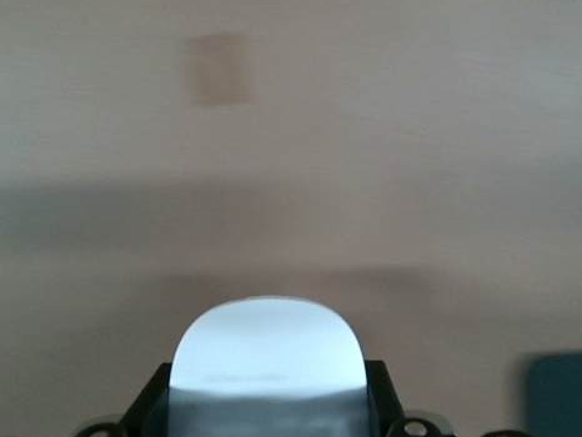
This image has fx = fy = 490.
- Need the camera-distance difference: the spot at pixel (498, 413) minus the white mouse at (266, 350). Report lengths in centimeters.
- 7.9 cm
- How far away does the spot at pixel (327, 290) sit from the point where this was shot (centimeters)?
- 21.3 cm
- If you measured straight from the white mouse at (266, 350) to the spot at pixel (222, 378) with a ruler, what would you get (centimeters)?
- 1.4 cm
- Report the depth value at the spot at pixel (515, 232). Report lengths in centimeters.
- 20.9 cm
- Find the distance between the spot at pixel (222, 378) and the camera. Report lengths in centimeters.
- 13.9 cm
- Camera distance of the spot at pixel (316, 34) (centimeters)?
- 19.9 cm
- From the camera, how far is the spot at pixel (140, 372) (centimeters)?
- 21.7 cm
- Give the 3D distance separating the spot at pixel (498, 413) and the spot at pixel (316, 34). Report lengths in centimeters.
- 18.7 cm
